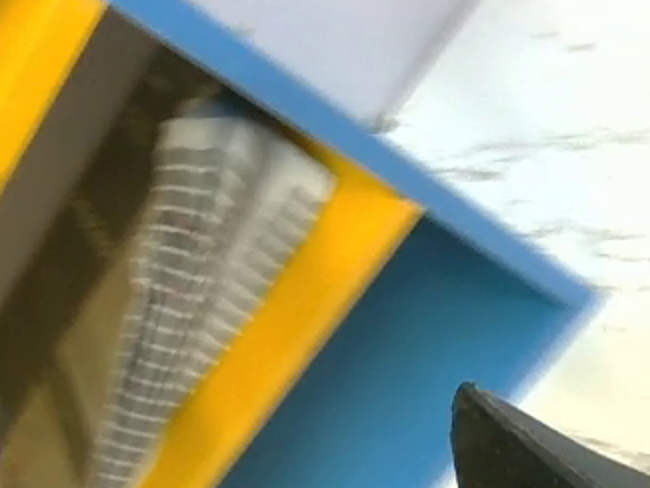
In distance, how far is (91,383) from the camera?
0.340m

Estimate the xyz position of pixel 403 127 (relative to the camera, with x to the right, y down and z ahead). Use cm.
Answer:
(4.6, -7.1, 49.8)

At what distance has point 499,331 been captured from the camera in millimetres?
388

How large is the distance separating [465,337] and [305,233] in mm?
134

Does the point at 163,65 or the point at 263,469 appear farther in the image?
the point at 263,469

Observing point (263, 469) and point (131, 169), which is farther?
point (263, 469)

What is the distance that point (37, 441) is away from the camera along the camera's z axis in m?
0.357

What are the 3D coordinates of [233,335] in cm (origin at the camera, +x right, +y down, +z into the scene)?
(-3.6, 3.6, 30.5)

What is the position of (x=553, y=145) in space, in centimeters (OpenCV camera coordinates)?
(11.5, -4.9, 42.0)

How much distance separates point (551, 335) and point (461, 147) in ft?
0.446

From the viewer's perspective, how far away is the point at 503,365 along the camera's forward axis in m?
0.379

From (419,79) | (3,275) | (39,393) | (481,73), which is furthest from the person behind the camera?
(419,79)

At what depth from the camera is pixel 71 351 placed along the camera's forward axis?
1.197 feet

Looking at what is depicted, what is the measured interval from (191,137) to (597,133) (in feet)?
0.738

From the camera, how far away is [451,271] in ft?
1.375

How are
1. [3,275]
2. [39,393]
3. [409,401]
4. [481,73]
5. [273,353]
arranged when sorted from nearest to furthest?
[273,353] → [39,393] → [409,401] → [3,275] → [481,73]

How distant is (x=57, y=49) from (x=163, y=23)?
28 mm

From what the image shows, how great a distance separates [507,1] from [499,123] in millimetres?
80

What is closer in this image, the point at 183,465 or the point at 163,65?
the point at 183,465

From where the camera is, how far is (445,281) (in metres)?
0.420

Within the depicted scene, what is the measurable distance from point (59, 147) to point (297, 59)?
0.144 metres

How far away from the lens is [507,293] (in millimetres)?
392

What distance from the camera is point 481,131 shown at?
45.5 cm
